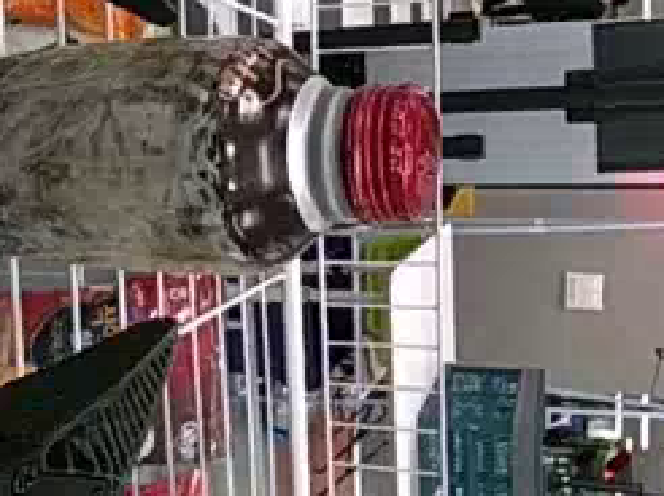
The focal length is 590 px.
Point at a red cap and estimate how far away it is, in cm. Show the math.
Location: (392, 130)
Edge pixels: (391, 87), (391, 219)
Size in the image = 219 - 87 = 132 px
Real size ≈ 3.3 cm
Depth = focal length · real size / size in the image = 590 · 3.3 / 132 = 14.8 cm
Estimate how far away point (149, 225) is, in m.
0.141
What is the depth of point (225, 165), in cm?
13.2
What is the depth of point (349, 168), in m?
0.143
